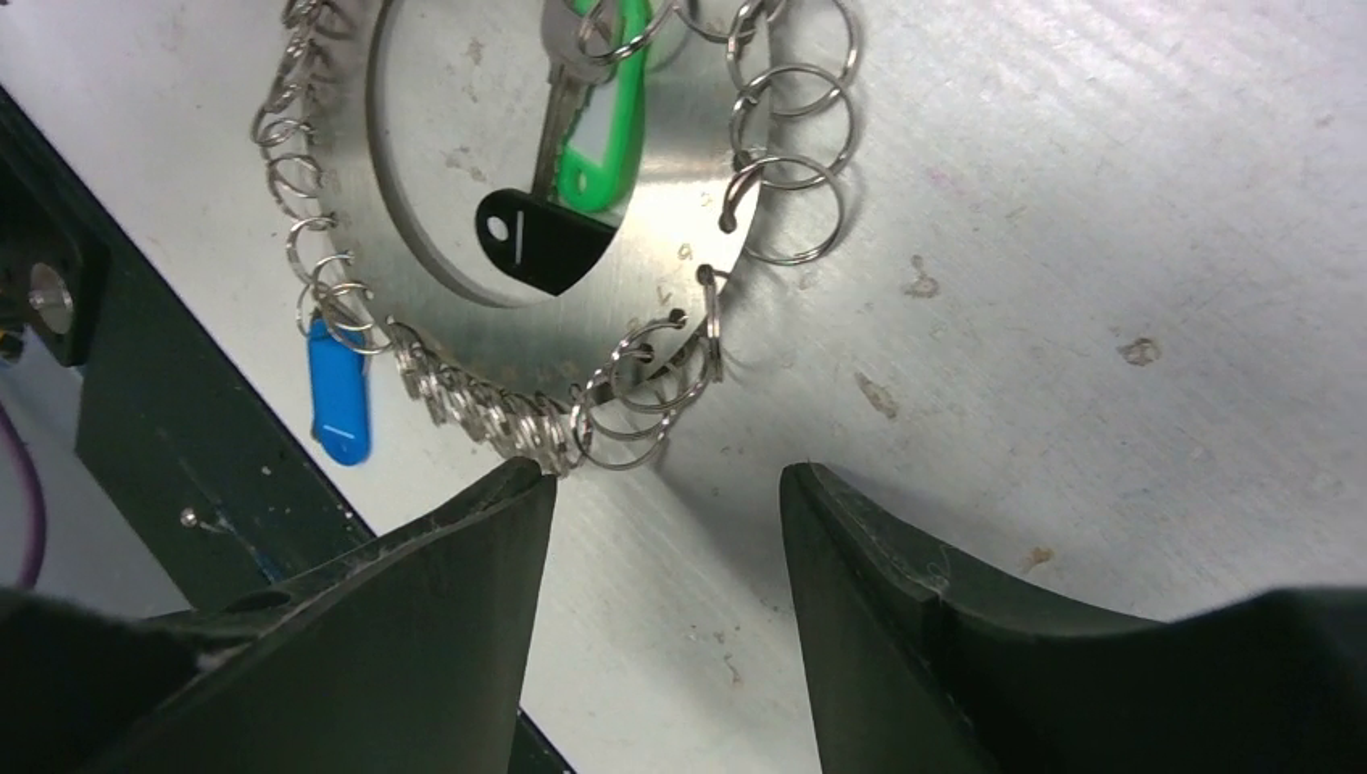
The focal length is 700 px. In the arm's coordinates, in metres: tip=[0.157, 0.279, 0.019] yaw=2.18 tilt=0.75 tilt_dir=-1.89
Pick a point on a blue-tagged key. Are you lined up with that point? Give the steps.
Blue-tagged key: pixel (334, 363)
Spot straight below the gripper: (699, 446)
Offset right in the picture ~ -0.126 m
Offset up in the picture ~ 0.004 m
Picture right, in the arm's axes = (cos(yaw), sin(yaw)) = (cos(2.18), sin(2.18)) = (-0.572, 0.820)
Picture up, in the arm's axes = (-sin(yaw), cos(yaw)) = (-0.820, -0.572)
Move = offset right * picture right + offset up * picture up = -0.126 * (-0.572, 0.820) + 0.004 * (-0.820, -0.572) = (0.069, -0.106) m
Target = tip + move = (0.157, 0.279) + (0.069, -0.106) = (0.226, 0.173) m
Length of the move = sqrt(0.069**2 + (-0.106)**2) = 0.126 m
Lined up (within 0.02 m)? 0.126 >= 0.02, so no
